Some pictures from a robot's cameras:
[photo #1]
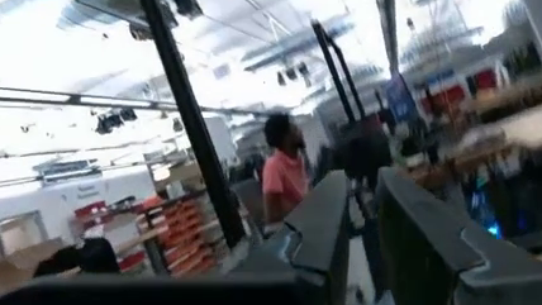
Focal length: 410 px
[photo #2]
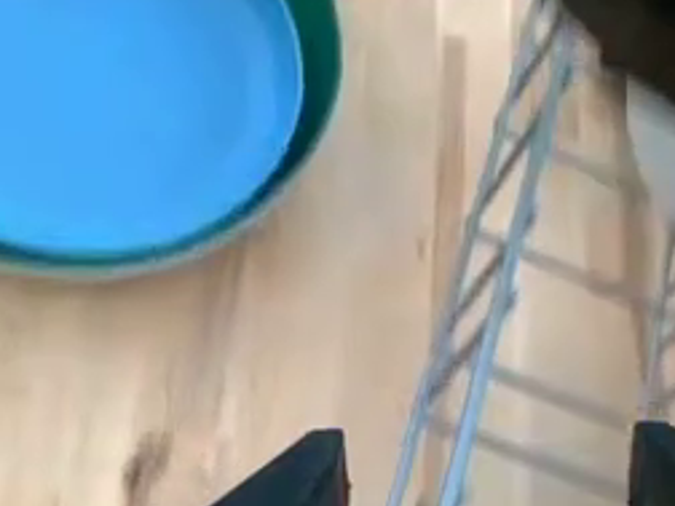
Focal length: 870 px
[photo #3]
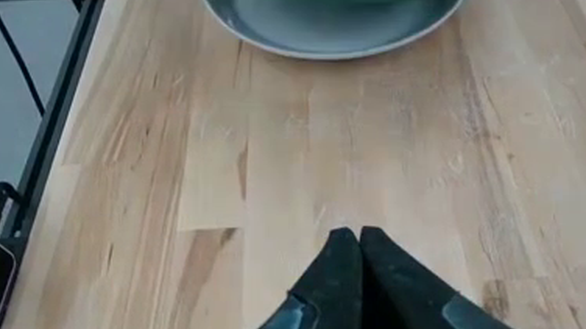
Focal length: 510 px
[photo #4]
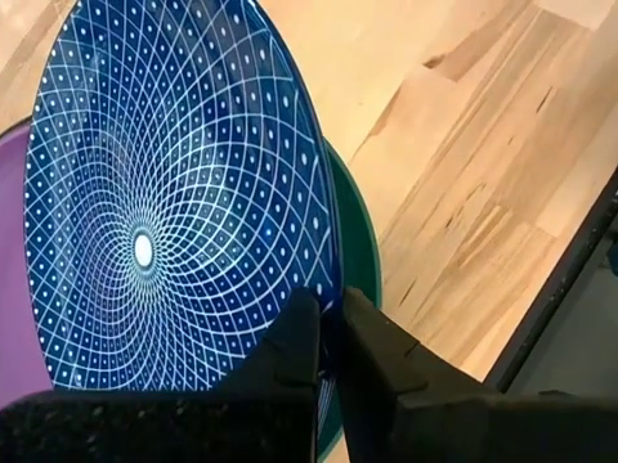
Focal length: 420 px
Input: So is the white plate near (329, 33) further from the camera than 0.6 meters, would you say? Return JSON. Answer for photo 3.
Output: {"answer": false}
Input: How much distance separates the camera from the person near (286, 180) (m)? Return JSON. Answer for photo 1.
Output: {"answer_m": 2.23}
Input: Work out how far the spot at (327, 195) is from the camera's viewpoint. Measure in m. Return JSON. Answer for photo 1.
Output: {"answer_m": 0.09}
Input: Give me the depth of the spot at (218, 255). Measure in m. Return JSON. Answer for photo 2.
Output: {"answer_m": 0.42}
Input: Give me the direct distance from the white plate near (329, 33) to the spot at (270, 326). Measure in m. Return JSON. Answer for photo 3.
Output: {"answer_m": 0.36}
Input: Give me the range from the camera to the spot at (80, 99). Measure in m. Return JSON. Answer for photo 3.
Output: {"answer_m": 0.40}
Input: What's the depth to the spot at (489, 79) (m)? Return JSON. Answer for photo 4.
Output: {"answer_m": 0.29}
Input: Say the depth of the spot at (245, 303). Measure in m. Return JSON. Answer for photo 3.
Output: {"answer_m": 0.29}
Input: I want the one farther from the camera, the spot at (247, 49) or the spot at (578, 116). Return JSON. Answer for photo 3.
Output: {"answer": "spot at (247, 49)"}
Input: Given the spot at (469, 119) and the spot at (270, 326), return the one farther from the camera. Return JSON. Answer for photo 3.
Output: {"answer": "spot at (469, 119)"}
